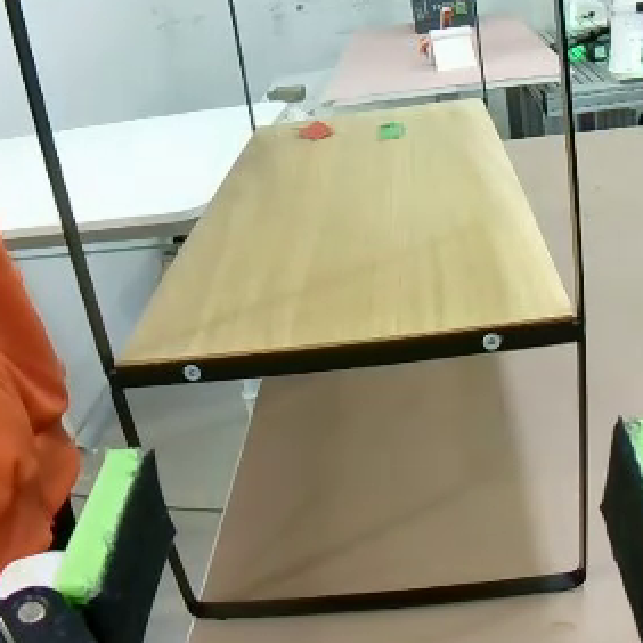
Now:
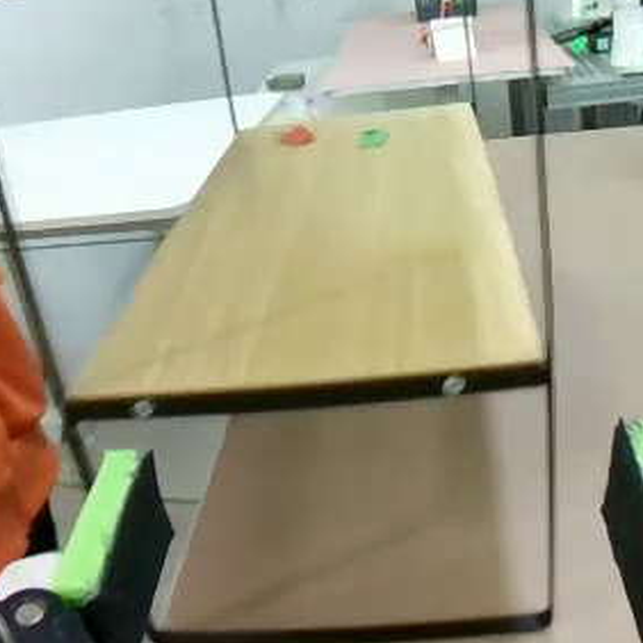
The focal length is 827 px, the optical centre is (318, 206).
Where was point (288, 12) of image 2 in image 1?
[286, 26]
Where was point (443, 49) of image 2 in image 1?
[443, 58]
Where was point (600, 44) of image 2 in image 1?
[598, 52]
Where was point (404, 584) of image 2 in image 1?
[435, 553]
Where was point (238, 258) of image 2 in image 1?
[270, 238]
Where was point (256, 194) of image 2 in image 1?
[281, 182]
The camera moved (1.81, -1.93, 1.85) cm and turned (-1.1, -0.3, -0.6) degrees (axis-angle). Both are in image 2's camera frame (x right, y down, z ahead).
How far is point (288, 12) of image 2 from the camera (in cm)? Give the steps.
Match in image 1: (286, 26)
Lens distortion: small
Without the rotation = (286, 26) rotated by (1.1, 0.3, 0.6) degrees = (292, 9)
Parallax in x = 292 - 288 = 4 px, too small to triangulate
Depth by eye ≈ 351.9 cm
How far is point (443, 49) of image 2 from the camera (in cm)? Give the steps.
Match in image 1: (443, 58)
Lens distortion: small
Without the rotation = (443, 58) rotated by (1.1, 0.3, 0.6) degrees = (450, 43)
Parallax in x = 450 - 443 = 7 px, too small to triangulate
Depth by eye ≈ 206.2 cm
